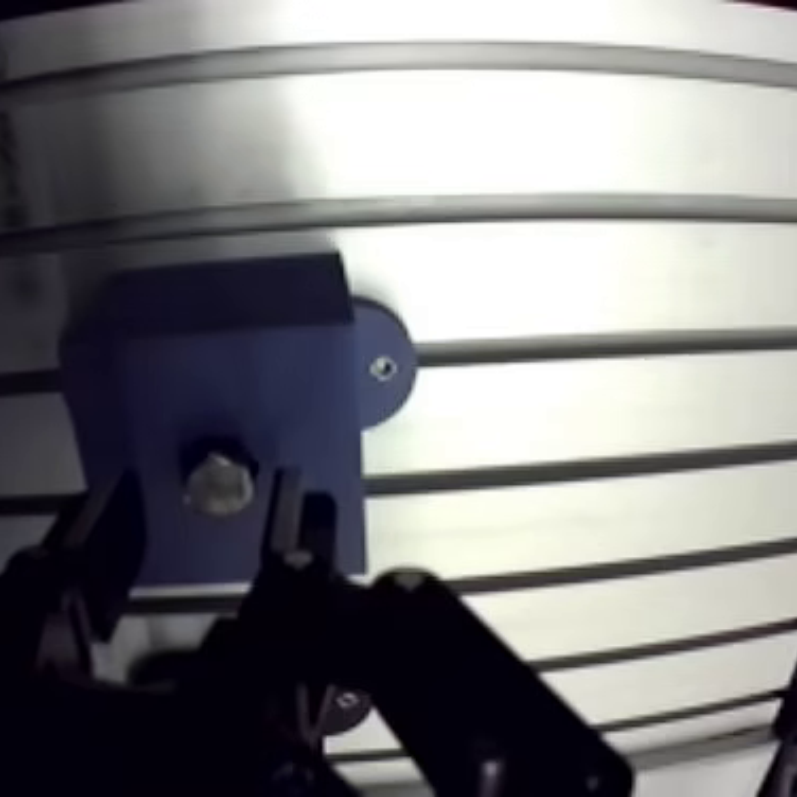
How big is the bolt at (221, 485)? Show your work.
Physical span ≈ 1.7 cm
Endpoints: (185, 485), (253, 485)
Span in pixels = 253 - 185 = 68 px
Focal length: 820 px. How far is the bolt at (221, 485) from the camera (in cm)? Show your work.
Distance = focal length * physical span / span in pixels = 820 * 1.7 / 68 = 20.5 cm
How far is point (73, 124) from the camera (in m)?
0.232
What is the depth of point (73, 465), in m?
0.284
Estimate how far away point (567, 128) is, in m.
0.242
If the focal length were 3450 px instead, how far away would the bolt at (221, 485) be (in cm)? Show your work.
Distance = focal length * physical span / span in pixels = 3450 * 1.7 / 68 = 86.2 cm
